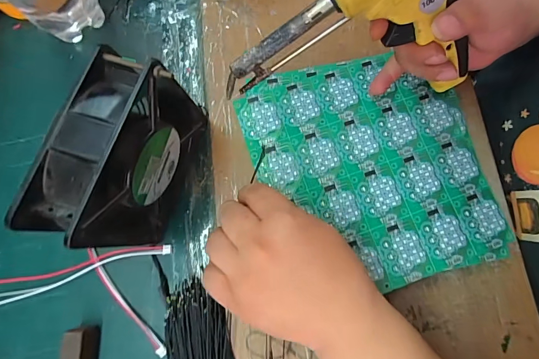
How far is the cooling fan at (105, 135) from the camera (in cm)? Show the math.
Endpoints: (161, 62), (69, 247)
Actual size: about 15.4 cm
Size in the image = sqrt((161 - 69)^2 + (247 - 62)^2) = 207 px
Focal length: about 340 px
Depth = focal length * actual size / size in the image = 340 * 15.4 / 207 = 25.3 cm
